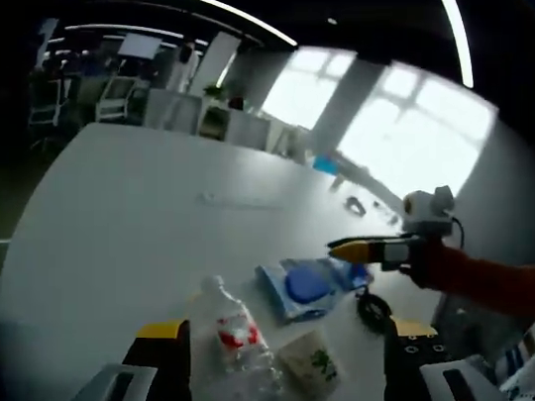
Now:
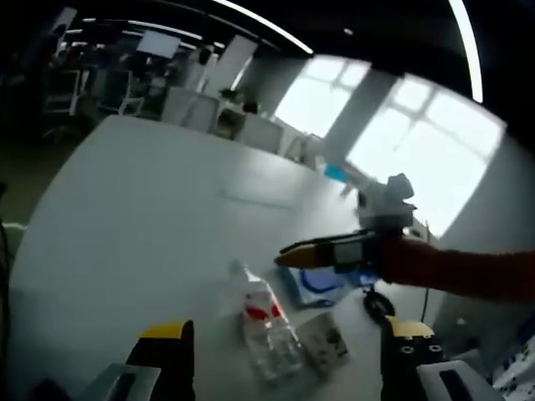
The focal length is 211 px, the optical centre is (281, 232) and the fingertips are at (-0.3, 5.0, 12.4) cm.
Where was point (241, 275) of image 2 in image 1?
[215, 294]
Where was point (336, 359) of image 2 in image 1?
[323, 383]
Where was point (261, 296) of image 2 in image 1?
[235, 320]
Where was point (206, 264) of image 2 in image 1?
[186, 280]
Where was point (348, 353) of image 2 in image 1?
[337, 375]
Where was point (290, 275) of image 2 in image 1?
[272, 287]
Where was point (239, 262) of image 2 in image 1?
[213, 280]
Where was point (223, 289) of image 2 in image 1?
[198, 310]
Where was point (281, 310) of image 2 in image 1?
[259, 333]
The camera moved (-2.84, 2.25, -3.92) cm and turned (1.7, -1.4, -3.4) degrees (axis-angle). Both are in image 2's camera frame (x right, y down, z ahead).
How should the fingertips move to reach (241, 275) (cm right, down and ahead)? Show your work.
In image 1: (215, 294)
Lens distortion: too large to triangulate
Depth ≈ 29.4 cm
Right of the camera ≈ -5.8 cm
Down from the camera ≈ 6.2 cm
From the fingertips = (right, down, depth) - fingertips = (-5.8, 6.2, 29.4) - (-0.3, 5.0, 12.4) = (-5.5, 1.2, 17.0) cm
If I closed now, would that point be between the fingertips? no
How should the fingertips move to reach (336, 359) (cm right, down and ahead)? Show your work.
In image 1: (323, 383)
Lens distortion: too large to triangulate
Depth ≈ 23.5 cm
Right of the camera ≈ 7.2 cm
Down from the camera ≈ 16.8 cm
From the fingertips = (right, down, depth) - fingertips = (7.2, 16.8, 23.5) - (-0.3, 5.0, 12.4) = (7.5, 11.8, 11.1) cm
If I closed now, would that point be between the fingertips? no
